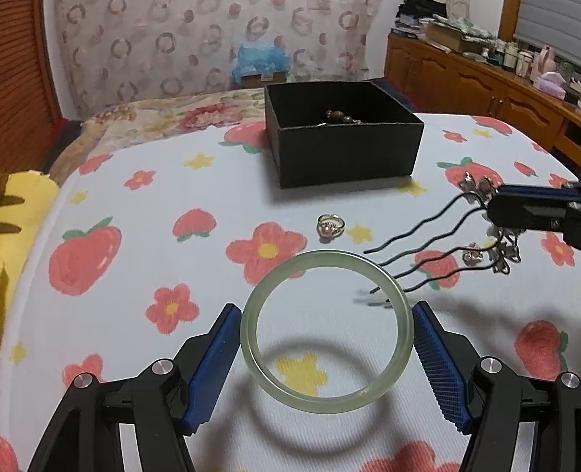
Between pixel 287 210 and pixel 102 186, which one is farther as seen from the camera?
pixel 102 186

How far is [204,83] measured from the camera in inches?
71.99

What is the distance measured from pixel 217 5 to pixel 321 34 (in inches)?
30.01

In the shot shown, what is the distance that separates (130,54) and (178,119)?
106.4 centimetres

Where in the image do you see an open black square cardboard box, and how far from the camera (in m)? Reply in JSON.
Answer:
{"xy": [344, 152], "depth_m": 0.235}

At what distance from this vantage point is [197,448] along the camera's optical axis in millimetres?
113

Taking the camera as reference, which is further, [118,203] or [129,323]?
[118,203]

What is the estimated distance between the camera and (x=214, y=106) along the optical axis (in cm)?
114.8

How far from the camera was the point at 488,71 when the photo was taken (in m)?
1.108

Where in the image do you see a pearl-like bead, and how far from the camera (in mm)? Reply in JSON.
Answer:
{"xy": [331, 226], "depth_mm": 215}

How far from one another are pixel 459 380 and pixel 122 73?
2266 mm

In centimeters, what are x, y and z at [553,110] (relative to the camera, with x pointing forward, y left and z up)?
(80.8, -111.7, 55.4)

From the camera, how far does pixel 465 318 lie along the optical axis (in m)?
0.157

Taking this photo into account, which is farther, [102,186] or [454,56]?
[454,56]

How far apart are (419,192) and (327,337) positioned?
16.4 centimetres

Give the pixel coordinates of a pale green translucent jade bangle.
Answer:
[325, 329]

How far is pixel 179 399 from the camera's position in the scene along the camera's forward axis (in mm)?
68

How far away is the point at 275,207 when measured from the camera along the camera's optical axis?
0.777 ft

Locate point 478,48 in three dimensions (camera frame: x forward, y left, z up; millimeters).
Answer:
(1221, -1067, 1121)

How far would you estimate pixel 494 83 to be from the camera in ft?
3.596
